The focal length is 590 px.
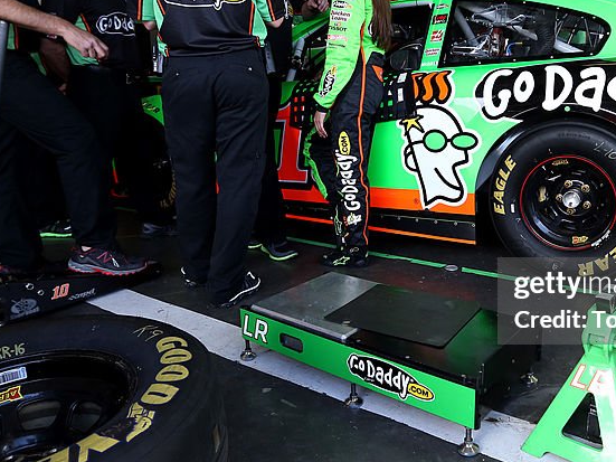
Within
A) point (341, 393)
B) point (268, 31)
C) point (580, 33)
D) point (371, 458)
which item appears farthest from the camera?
point (268, 31)

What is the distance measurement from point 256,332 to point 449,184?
1.32 m

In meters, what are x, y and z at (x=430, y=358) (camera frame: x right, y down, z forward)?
(0.37, 0.37, 1.74)

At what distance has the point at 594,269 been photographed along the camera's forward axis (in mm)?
2691

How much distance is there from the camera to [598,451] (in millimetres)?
1496

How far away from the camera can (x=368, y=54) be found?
2941 mm

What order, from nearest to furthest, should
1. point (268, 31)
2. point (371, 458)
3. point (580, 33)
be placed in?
point (371, 458)
point (580, 33)
point (268, 31)

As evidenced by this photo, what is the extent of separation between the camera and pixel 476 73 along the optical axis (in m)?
2.76

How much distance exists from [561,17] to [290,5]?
2122 millimetres

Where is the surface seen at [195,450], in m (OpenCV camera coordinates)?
(-0.21, 0.42, 1.21)

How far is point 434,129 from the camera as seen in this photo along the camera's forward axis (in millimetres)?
2922

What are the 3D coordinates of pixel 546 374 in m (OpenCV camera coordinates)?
(0.84, 0.51, 2.04)

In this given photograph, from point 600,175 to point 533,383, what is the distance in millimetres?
1178

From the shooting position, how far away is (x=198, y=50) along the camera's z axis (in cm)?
258

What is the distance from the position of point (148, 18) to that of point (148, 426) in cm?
203

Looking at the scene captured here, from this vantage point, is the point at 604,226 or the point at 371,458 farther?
the point at 604,226

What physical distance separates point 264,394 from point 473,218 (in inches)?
57.9

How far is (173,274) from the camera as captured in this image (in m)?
3.33

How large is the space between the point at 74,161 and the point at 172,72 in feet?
2.10

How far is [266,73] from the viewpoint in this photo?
2937 millimetres

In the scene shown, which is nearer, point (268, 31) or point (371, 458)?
point (371, 458)

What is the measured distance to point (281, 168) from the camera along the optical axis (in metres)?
3.60
